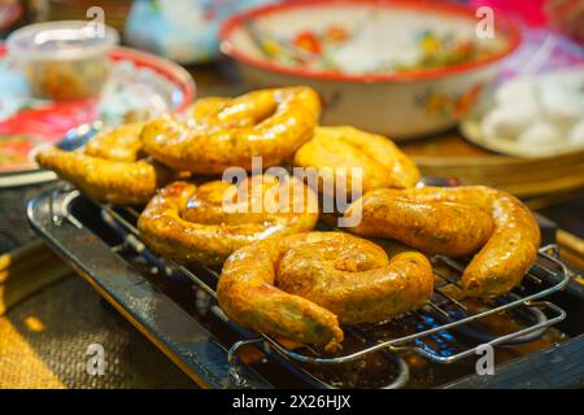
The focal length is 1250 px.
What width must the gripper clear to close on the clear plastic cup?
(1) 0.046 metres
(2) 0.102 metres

(2) 0.102 metres

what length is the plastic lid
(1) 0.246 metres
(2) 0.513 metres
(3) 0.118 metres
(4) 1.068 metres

(3) 0.118 metres

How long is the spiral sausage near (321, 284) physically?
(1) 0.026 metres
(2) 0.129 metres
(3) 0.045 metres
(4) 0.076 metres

(2) 0.129 metres

